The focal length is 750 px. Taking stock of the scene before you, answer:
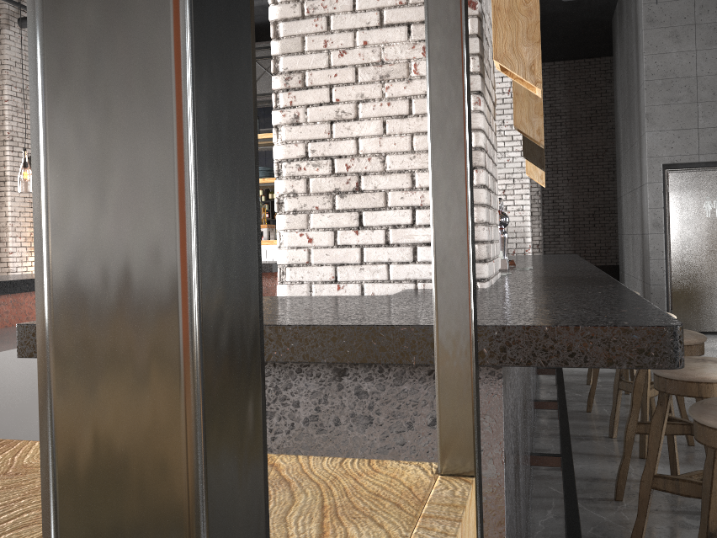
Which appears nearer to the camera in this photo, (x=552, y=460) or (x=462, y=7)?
(x=462, y=7)

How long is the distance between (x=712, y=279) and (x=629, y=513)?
21.7ft

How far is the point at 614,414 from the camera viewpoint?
467cm

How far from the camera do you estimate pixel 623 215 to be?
483 inches

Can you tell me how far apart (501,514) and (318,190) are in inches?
60.8

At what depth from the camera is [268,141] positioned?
994 centimetres

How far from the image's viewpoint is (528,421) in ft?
11.5

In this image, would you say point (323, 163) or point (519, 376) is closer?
point (519, 376)

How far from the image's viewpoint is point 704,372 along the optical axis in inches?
103

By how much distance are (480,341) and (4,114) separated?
9.96 meters

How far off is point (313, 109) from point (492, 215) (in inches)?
33.9

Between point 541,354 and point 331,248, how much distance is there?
1.42m

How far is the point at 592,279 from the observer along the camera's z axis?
123 inches

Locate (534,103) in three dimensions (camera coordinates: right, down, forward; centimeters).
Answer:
(78, -73, 330)

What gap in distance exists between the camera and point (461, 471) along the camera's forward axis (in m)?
0.72

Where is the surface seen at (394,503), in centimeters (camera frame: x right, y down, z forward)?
(3, 20, 65)

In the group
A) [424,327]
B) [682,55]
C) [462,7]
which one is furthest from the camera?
[682,55]

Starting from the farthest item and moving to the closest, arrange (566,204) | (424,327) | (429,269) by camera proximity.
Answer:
1. (566,204)
2. (429,269)
3. (424,327)

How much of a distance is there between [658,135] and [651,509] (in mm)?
6707

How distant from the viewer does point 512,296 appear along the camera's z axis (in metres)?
2.32

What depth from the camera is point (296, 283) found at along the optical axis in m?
2.92

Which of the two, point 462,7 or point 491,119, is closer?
point 462,7

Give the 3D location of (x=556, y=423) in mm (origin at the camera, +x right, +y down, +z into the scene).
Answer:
(1332, 1034, 5121)
